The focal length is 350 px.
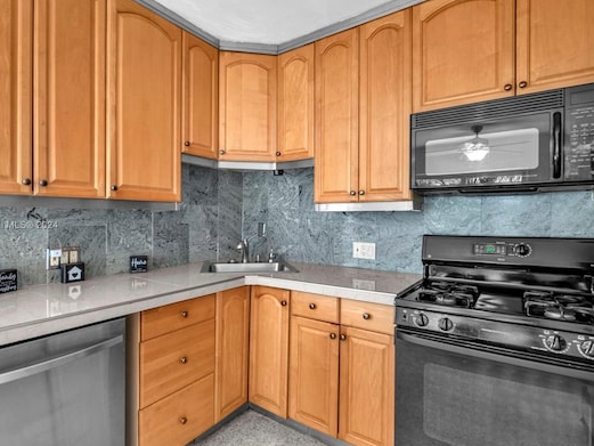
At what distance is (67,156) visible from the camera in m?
1.56

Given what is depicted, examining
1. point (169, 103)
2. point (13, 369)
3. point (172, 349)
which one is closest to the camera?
point (13, 369)

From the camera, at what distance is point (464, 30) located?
1.80m

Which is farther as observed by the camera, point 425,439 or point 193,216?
point 193,216

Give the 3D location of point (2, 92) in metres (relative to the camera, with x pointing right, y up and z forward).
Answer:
(-1.19, 0.52, 1.34)

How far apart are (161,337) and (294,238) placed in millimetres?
1333

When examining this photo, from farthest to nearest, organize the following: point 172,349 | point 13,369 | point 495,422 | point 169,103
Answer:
1. point 169,103
2. point 172,349
3. point 495,422
4. point 13,369

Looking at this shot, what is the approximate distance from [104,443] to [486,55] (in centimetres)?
248

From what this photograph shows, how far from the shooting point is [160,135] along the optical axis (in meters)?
1.97

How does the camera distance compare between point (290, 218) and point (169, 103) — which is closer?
point (169, 103)

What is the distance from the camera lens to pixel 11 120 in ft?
4.50

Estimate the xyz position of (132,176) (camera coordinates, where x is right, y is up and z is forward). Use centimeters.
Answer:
(-88, 25, 183)

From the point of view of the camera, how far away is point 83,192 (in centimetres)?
162

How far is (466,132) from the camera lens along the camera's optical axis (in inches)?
69.2

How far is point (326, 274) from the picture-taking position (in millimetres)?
2201

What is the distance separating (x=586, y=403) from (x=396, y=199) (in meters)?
1.15

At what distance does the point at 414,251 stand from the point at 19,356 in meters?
2.04

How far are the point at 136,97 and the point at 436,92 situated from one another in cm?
159

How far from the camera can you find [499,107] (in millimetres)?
1689

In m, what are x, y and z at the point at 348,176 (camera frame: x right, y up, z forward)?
(0.31, 0.29, 2.16)

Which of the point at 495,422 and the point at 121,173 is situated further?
the point at 121,173

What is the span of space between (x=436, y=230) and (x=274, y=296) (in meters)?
1.06

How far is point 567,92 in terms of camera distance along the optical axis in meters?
1.56
